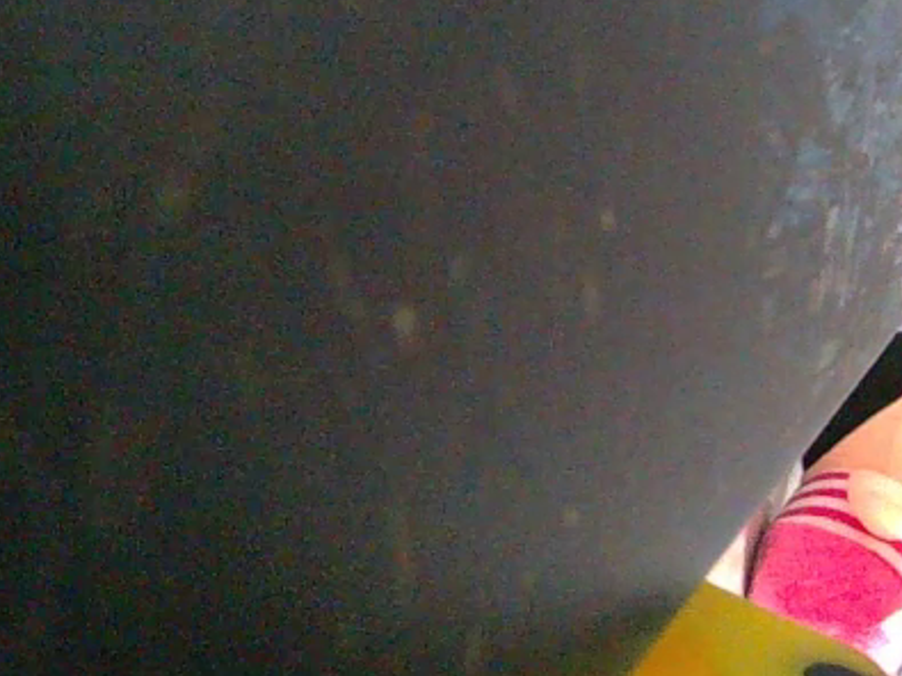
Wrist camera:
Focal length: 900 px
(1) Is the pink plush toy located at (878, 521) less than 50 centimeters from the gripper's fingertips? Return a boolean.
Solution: true
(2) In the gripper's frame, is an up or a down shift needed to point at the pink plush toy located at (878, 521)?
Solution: down
